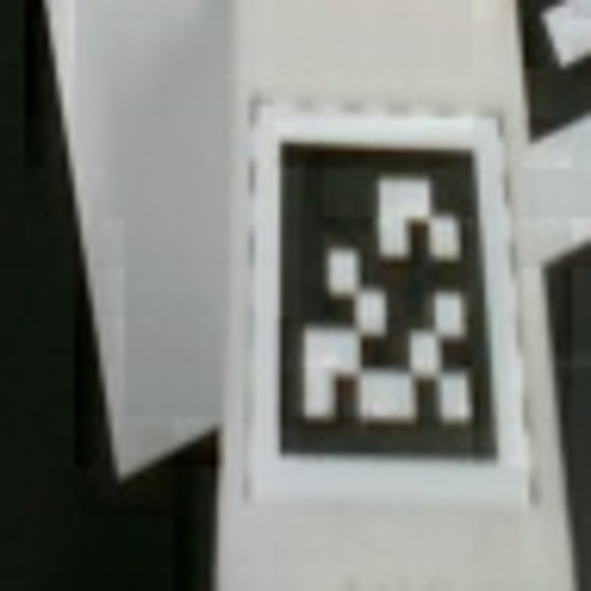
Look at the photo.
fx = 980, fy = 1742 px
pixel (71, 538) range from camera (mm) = 114
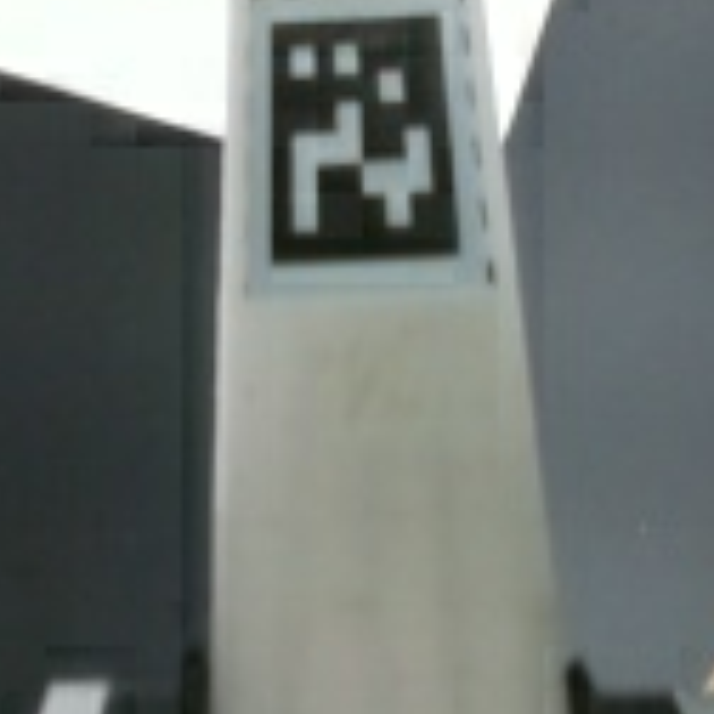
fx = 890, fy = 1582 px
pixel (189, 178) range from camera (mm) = 224
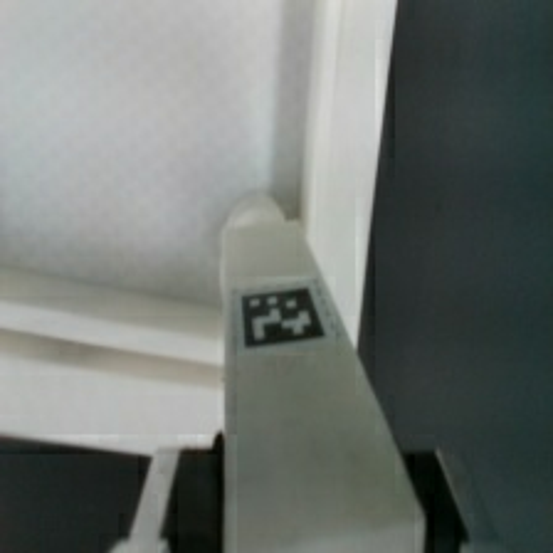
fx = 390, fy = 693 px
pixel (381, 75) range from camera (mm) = 160
